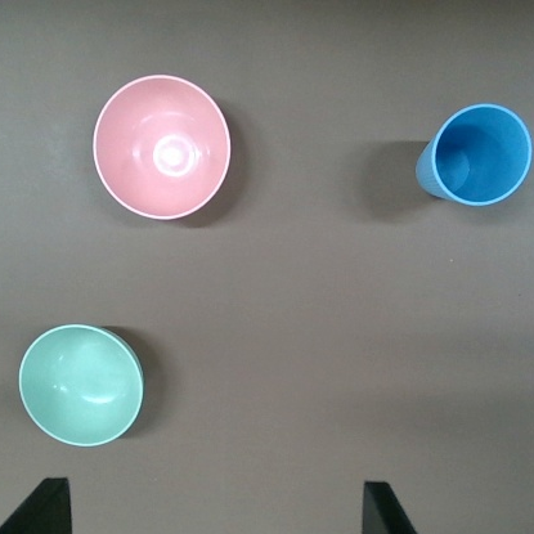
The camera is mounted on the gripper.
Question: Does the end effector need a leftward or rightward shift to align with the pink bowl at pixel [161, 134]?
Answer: Left.

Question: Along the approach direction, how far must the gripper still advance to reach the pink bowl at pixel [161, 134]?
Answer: 0.382 metres.

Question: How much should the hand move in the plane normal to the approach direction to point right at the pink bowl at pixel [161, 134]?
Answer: 0.083 metres left, 0.202 metres up.

